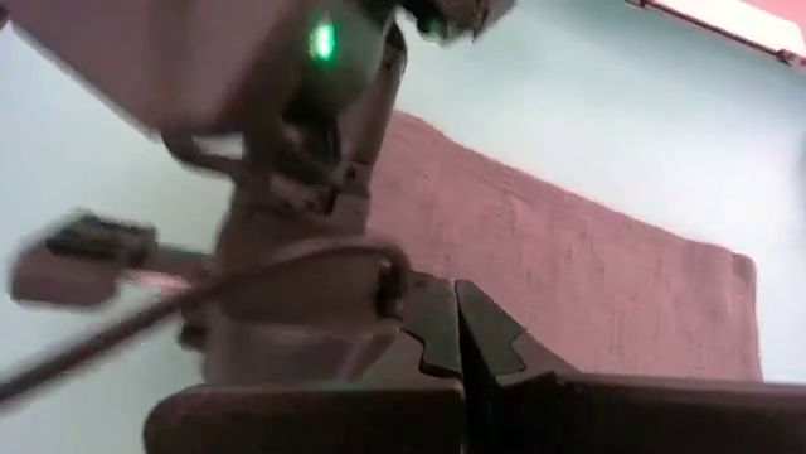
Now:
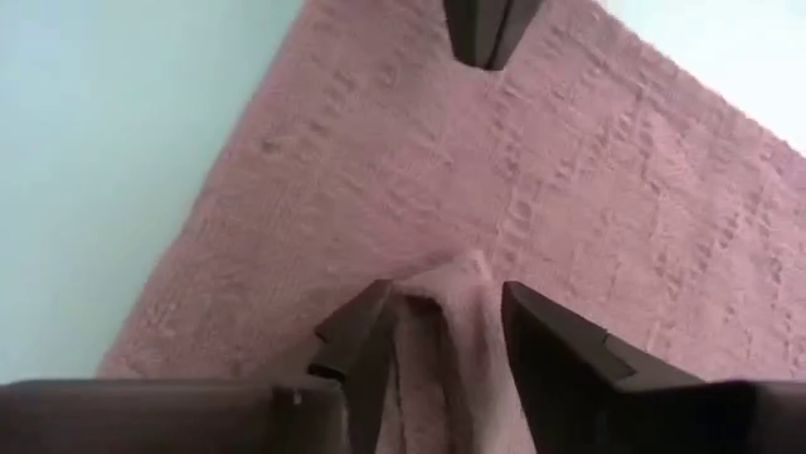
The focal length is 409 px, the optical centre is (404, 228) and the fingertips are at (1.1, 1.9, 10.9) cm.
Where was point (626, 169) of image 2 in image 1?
[502, 230]
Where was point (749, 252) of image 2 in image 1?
[582, 265]
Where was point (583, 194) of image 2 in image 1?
[478, 246]
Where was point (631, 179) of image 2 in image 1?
[505, 235]
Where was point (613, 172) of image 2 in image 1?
[495, 233]
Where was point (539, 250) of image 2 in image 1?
[456, 276]
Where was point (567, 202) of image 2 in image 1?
[469, 251]
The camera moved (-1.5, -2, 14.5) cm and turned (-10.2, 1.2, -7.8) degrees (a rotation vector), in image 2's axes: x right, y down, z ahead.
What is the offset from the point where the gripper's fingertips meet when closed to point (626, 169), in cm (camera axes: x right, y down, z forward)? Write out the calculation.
Match in image 1: (502, 230)
Lens distortion: small
With the camera's turn undone = (502, 230) rotated by (10.2, -1.2, 7.8) degrees = (498, 170)
Disparity in x = 498 - 626 = -128 px
Pixels from centre = 498 - 404 = 94 px
Depth = (focal length × move right - pixels from centre × move ahead) / disparity = (409 × (-1.5) - 94 × 14.5) / (-128) = (-613.5 - 1363) / (-128) = -1976.5 / (-128) = 15.4 cm
Right of the camera = (x - centre x) × depth / focal length = (626 - 404) × 15.4 / 409 = 8.4 cm
Down from the camera = (y - centre y) × depth / focal length = (169 - 228) × 15.4 / 409 = -2.2 cm
Offset = (right, down, depth) - fingertips = (8.4, -2.2, 15.4) - (1.1, 1.9, 10.9) = (7.3, -4.1, 4.5) cm
If I closed now, would that point be between the fingertips? no
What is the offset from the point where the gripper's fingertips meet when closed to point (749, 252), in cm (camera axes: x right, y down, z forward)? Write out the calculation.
Match in image 1: (582, 265)
Lens distortion: small
With the camera's turn undone = (582, 265) rotated by (10.2, -1.2, 7.8) degrees = (569, 215)
Disparity in x = 569 - 749 = -180 px
Pixels from centre = 569 - 404 = 165 px
Depth = (focal length × move right - pixels from centre × move ahead) / disparity = (409 × (-1.5) - 165 × 14.5) / (-180) = (-613.5 - 2392.5) / (-180) = -3006 / (-180) = 16.7 cm
Right of the camera ≈ 14.3 cm
Down from the camera ≈ 1.0 cm
Offset = (right, down, depth) - fingertips = (14.3, 1.0, 16.7) - (1.1, 1.9, 10.9) = (13.2, -0.9, 5.8) cm
If I closed now, would that point be between the fingertips? no
